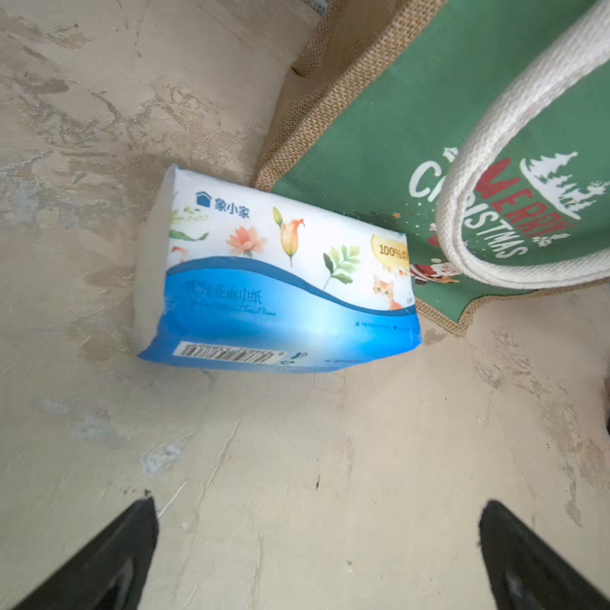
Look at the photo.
### The blue-white pack: does the gripper go up or down in its camera picture to point straight at it?
up

### Ignoring left-right and up-down, how far ahead of the fingers along the gripper's axis is the blue-white pack in mm?
67

### Based on this wrist cam shot, is the blue-white pack left of where the TCP is now?
Yes.

